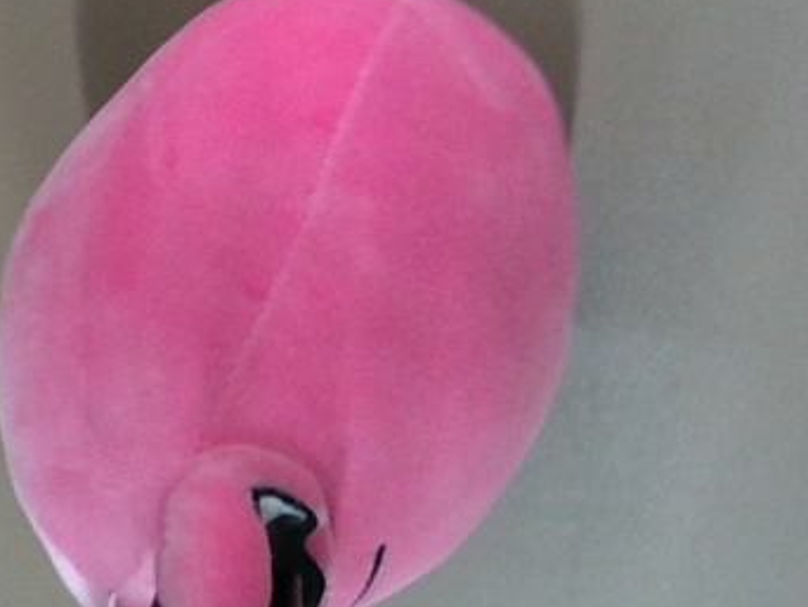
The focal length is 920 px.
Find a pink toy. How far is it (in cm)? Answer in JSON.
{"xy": [291, 272], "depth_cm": 16.7}
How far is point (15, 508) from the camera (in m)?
0.426
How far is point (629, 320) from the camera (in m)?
0.280
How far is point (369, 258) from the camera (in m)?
0.171
